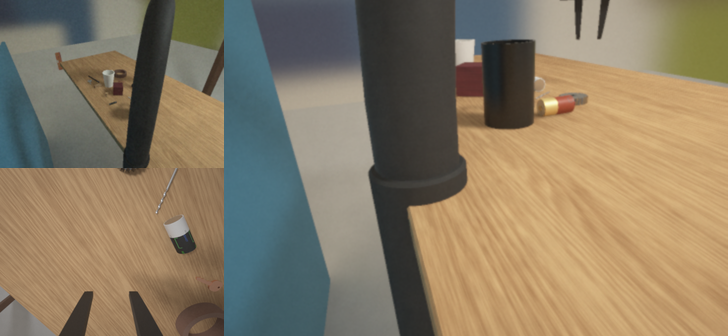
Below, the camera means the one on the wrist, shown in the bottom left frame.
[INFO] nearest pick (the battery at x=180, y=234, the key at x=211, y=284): battery
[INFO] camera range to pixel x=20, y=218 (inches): 6.2
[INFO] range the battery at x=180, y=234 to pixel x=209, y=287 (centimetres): 13.6
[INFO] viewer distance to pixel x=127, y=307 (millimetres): 214
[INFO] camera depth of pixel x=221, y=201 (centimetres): 15.5
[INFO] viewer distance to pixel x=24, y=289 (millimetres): 197
